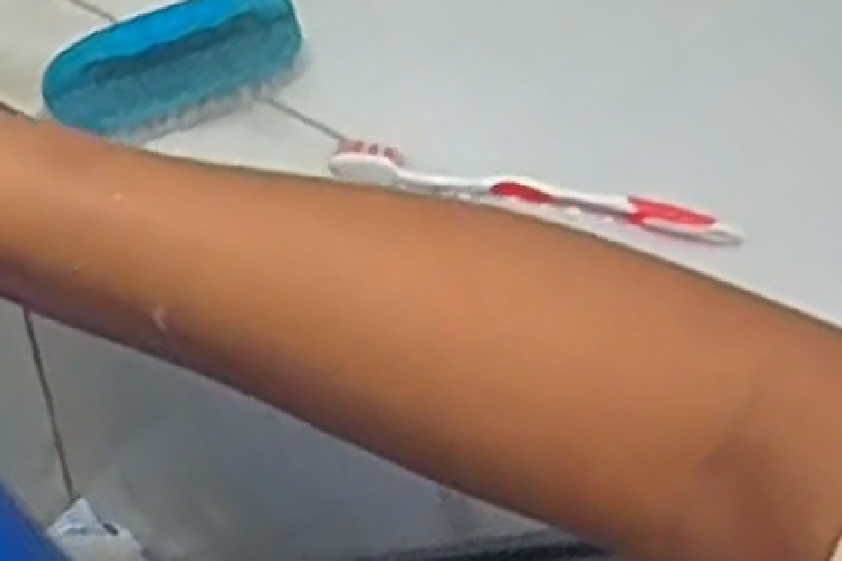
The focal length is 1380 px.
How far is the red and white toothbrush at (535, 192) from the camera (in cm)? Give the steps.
Edge pixels: (332, 154), (740, 237)
Real size across the view ~ 18.5 cm
Size in pixels = sqrt((740 - 332)**2 + (237 - 154)**2) = 416 px
Depth = focal length * real size / size in pixels = 1380 * 18.5 / 416 = 61.4 cm
